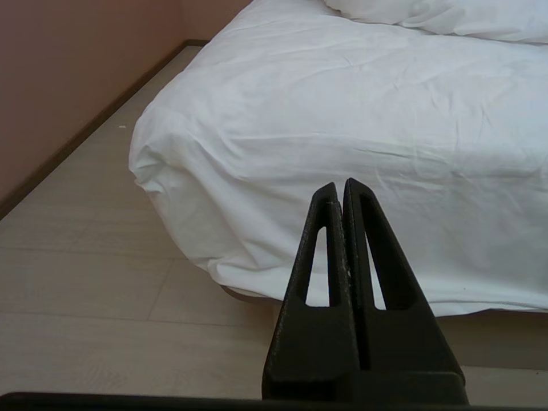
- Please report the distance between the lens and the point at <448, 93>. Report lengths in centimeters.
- About 48.9 centimeters.
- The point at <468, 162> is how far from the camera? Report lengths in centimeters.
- About 43.2 centimeters.
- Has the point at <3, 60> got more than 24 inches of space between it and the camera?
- Yes.
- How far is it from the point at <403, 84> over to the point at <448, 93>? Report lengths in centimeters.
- About 6.2 centimeters.
